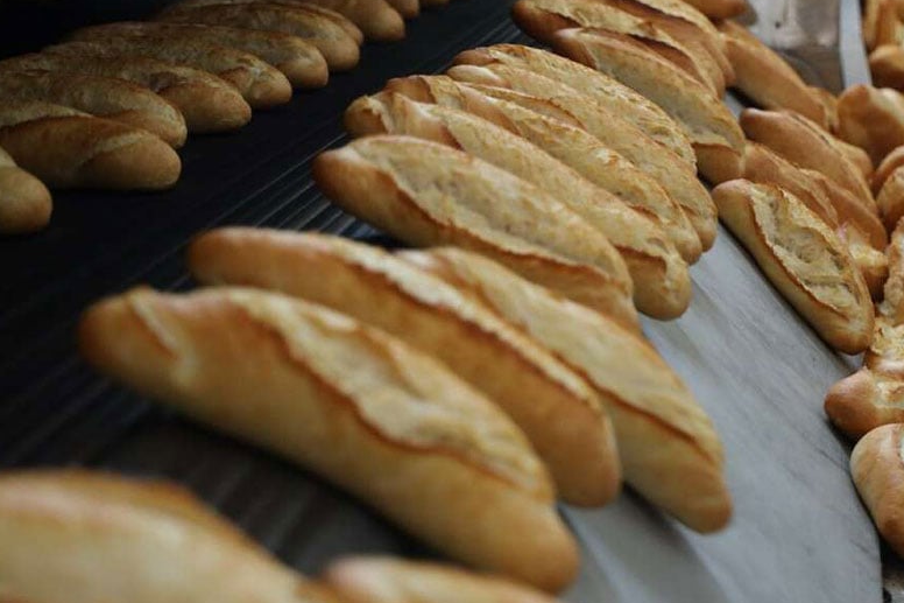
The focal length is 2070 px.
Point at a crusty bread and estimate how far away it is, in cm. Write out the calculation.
Location: (344, 418)
Opposite edges: (105, 300), (574, 548)
Size in pixels = √((574 - 105)² + (548 - 300)²) = 531 px
True size ≈ 28.8 cm
Depth = focal length × true size / size in pixels = 2070 × 28.8 / 531 = 112.3 cm
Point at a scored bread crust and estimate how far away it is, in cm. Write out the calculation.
Location: (435, 336)
Opposite edges: (212, 231), (615, 450)
Size in pixels = √((615 - 212)² + (450 - 231)²) = 459 px
True size ≈ 26.5 cm
Depth = focal length × true size / size in pixels = 2070 × 26.5 / 459 = 119.5 cm
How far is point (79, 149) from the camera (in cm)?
155.3
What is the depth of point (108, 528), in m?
0.969
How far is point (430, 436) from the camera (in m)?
1.114
